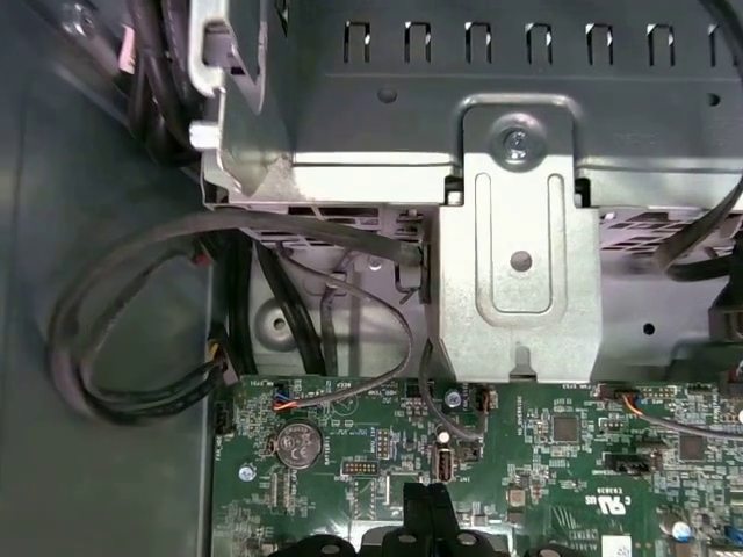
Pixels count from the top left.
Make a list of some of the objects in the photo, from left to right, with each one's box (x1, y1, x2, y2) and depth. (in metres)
- black cable: [49, 210, 421, 425]; 0.112 m
- gray metal drive cage: [189, 0, 742, 382]; 0.137 m
- green circuit board: [212, 378, 743, 557]; 0.214 m
- black cable: [226, 231, 258, 376]; 0.218 m
- metal screw: [238, 463, 257, 482]; 0.211 m
- black cable: [255, 244, 326, 375]; 0.220 m
- black cable: [320, 252, 353, 376]; 0.224 m
- silver metal bracket: [432, 95, 601, 383]; 0.136 m
- metal screw: [443, 389, 462, 410]; 0.213 m
- metal screw: [504, 130, 528, 161]; 0.137 m
- black cable: [666, 255, 731, 282]; 0.166 m

